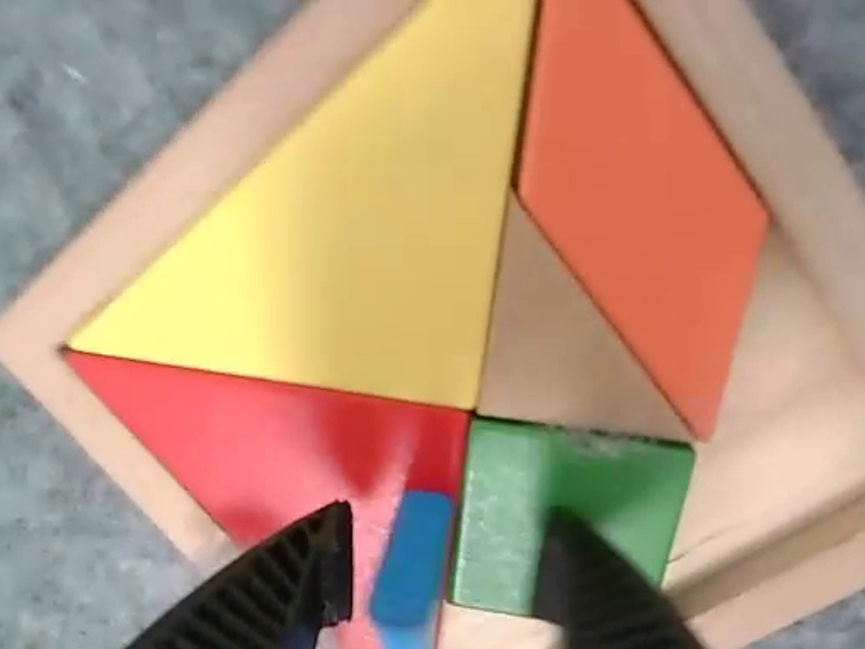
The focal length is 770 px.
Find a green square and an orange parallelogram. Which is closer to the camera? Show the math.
Green square: at (504, 525), depth: about 12.7 cm
Orange parallelogram: at (632, 189), depth: about 10.7 cm
Compare the depths: 10.7 < 12.7
Closer to the camera: orange parallelogram
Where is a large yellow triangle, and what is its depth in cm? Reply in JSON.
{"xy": [353, 223], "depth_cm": 11.4}
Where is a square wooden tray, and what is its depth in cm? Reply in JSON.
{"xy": [114, 256], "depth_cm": 12.2}
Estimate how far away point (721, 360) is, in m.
0.11
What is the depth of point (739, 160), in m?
0.10
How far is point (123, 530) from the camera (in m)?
0.15
